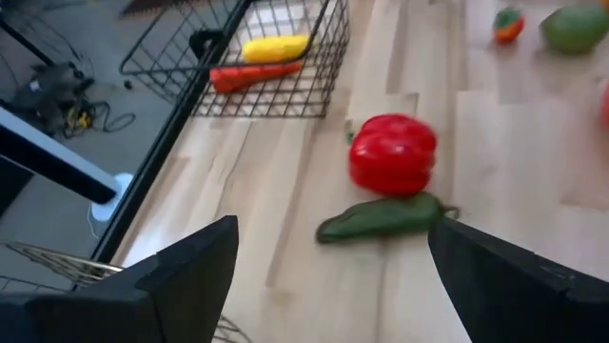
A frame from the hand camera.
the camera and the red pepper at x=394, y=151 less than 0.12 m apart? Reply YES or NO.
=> NO
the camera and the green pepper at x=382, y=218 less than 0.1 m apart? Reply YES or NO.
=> NO
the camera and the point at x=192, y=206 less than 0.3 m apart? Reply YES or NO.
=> NO
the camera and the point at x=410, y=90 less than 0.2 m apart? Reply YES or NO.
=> NO
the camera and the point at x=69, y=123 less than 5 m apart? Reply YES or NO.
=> YES
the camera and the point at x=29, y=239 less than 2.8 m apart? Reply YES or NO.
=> YES
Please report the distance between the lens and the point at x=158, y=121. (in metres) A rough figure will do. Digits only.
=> 2.13
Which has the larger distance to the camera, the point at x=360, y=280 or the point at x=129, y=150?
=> point at x=129, y=150
